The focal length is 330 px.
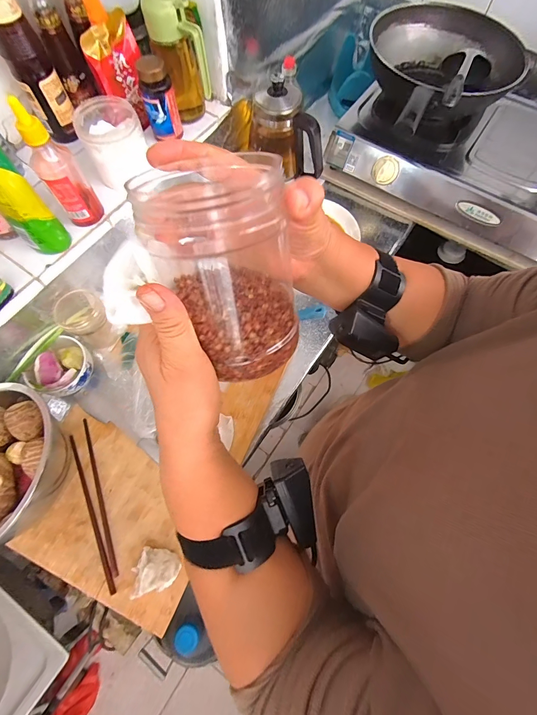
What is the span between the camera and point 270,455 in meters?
1.296

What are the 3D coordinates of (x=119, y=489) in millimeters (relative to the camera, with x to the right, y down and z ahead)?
(-238, 212, 529)

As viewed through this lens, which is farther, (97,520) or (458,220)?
(458,220)

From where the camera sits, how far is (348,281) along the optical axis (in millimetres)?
307

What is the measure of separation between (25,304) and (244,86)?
596 millimetres

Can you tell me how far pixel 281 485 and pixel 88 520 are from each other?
408mm

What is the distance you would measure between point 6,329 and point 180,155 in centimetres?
47.6

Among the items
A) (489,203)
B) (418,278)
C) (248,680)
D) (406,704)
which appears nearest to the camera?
(406,704)

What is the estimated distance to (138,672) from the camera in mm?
1106

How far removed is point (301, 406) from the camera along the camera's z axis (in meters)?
1.400

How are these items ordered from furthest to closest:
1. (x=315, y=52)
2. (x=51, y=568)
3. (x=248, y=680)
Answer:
(x=315, y=52) → (x=51, y=568) → (x=248, y=680)

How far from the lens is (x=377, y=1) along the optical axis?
832 mm

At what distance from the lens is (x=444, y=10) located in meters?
0.702

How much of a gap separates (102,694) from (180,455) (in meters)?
1.370

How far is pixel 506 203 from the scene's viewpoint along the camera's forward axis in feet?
2.144

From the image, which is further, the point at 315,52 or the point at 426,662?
the point at 315,52

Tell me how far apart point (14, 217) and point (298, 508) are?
1.735ft

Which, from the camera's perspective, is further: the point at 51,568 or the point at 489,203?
the point at 489,203

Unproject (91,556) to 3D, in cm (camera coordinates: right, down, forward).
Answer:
(-26.3, 29.7, 49.3)

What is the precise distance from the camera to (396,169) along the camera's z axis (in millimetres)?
687

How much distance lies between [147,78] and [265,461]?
1.153m

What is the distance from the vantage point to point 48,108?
1.840 ft

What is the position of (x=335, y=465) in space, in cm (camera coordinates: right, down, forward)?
(7.2, 11.6, 35.5)
